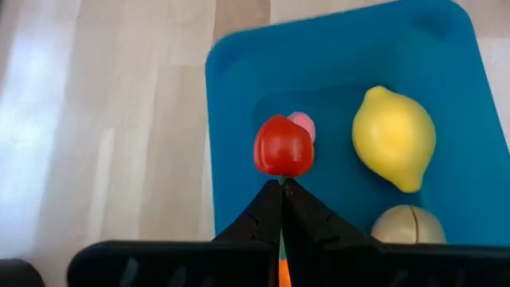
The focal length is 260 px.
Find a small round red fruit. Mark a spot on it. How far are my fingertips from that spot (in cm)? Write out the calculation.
Where the fingertips would meet: pixel (281, 191), depth ≈ 11.0 cm
Small round red fruit: pixel (283, 147), depth ≈ 9.6 cm
Forward = object depth - fingertip depth = 9.6 - 11.0 = -1.4 cm
Right of the fingertips ≈ -0.1 cm
Down from the fingertips ≈ -1.9 cm
Straight-line distance = sqrt(forward^2 + right^2 + down^2) = sqrt((-1.4)^2 + (-0.1)^2 + (-1.9)^2) = 2.4 cm
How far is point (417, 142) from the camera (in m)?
0.132
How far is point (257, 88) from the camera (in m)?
0.180
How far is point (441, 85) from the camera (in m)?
0.137
